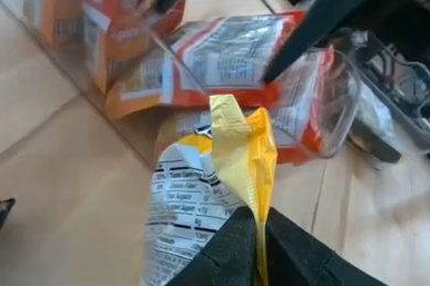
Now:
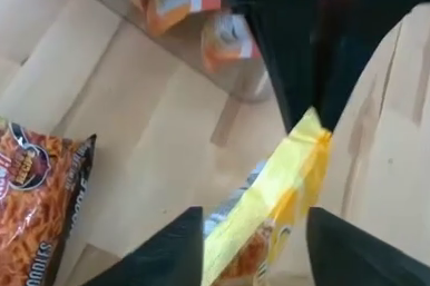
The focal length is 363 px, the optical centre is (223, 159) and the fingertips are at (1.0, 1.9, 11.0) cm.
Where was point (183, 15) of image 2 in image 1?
[149, 104]
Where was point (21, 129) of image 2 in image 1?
out of view
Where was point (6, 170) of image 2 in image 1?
out of view
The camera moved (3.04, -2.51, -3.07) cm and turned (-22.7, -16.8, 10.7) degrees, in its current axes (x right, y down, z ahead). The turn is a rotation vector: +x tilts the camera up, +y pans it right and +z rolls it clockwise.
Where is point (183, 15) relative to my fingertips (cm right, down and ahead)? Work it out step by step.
Same point in image 1: (149, 104)
Lens distortion: small
With the camera's turn undone = (149, 104) rotated by (22.7, 16.8, -10.7) degrees = (230, -51)
Shift in y = -51 - 15 = -66 px
Pixels from centre = -51 - 159 = -210 px
Depth = (focal length * move down - pixels from centre * move ahead) / shift = (363 * (-2.51) - (-210) * (-3.07)) / (-66) = (-911.13 - 644.7) / (-66) = -1555.83 / (-66) = 23.6 cm
Right of the camera = (x - centre x) * depth / focal length = (183 - 223) * 23.6 / 363 = -2.6 cm
Down from the camera = (y - centre y) * depth / focal length = (15 - 159) * 23.6 / 363 = -9.4 cm
Offset = (right, down, depth) - fingertips = (-2.6, -9.4, 23.6) - (1.0, 1.9, 11.0) = (-3.6, -11.3, 12.6) cm
Between the fingers? no
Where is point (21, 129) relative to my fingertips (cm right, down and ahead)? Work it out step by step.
Same point in image 1: out of view, so can't triangulate
Depth by eye ≈ 19.1 cm
Right of the camera = (x - centre x) * depth / focal length = (21 - 223) * 19.1 / 363 = -10.6 cm
Down from the camera = (y - centre y) * depth / focal length = (129 - 159) * 19.1 / 363 = -1.6 cm
Offset = (right, down, depth) - fingertips = (-10.6, -1.6, 19.1) - (1.0, 1.9, 11.0) = (-11.6, -3.5, 8.1) cm
Between the fingers? no
